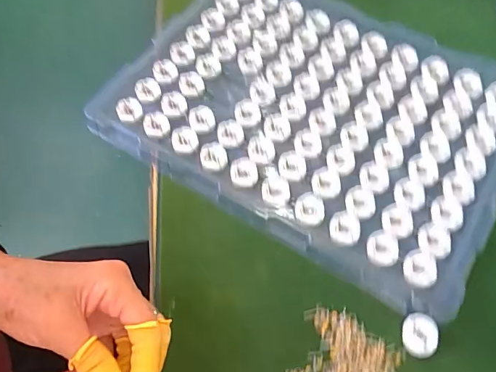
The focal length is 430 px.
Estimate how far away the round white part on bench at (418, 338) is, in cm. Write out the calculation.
Endpoints: (420, 313), (420, 359)
Real size ~ 3.3 cm
Size in the image = 359 - 313 = 46 px
Depth = focal length * real size / size in the image = 430 * 3.3 / 46 = 30.8 cm
